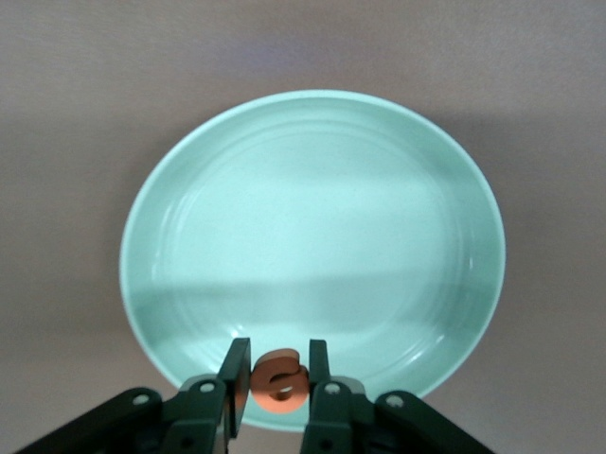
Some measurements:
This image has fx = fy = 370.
The camera is separated from point (356, 168) by 189 mm.
The vector from the green plate at (312, 256) to point (54, 382) has a length of 187 mm.
Relative to the camera, the green plate at (312, 256) sits at a depth of 207 mm.
The depth of point (339, 274) is 212 mm.
Point (146, 96) appears at a camera distance of 177 mm.
